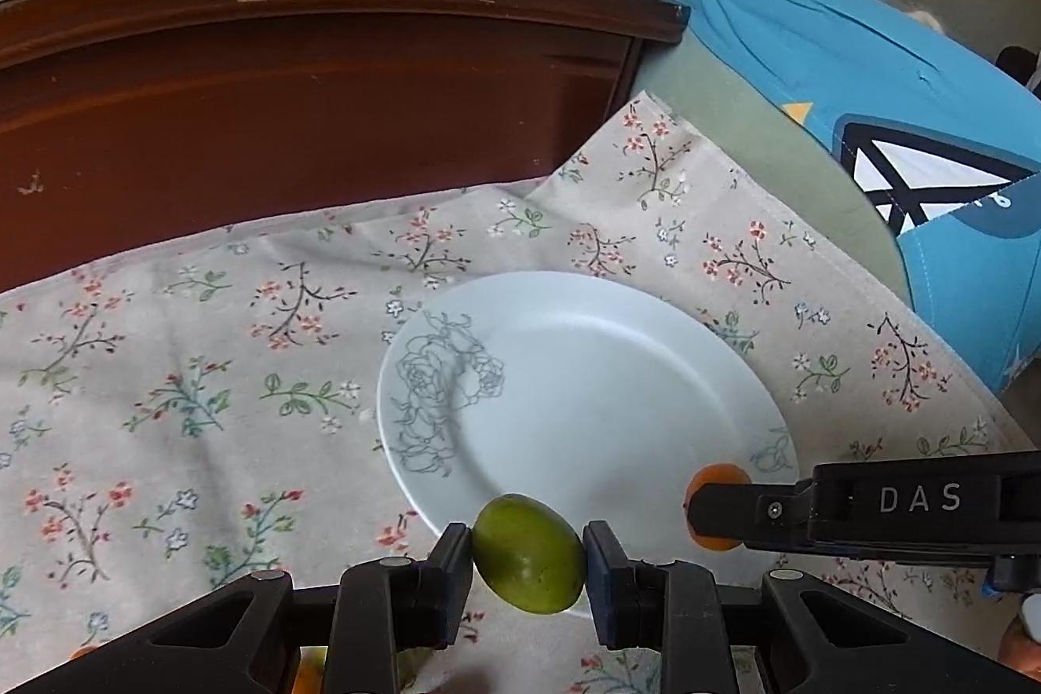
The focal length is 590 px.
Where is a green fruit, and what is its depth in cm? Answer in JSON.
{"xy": [528, 551], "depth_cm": 14.0}
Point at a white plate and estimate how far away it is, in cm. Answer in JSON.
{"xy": [609, 356], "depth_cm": 31.4}
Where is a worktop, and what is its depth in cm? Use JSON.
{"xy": [137, 403], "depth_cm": 22.1}
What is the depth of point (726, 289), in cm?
35.9
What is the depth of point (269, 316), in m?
0.274
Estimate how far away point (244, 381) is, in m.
0.246
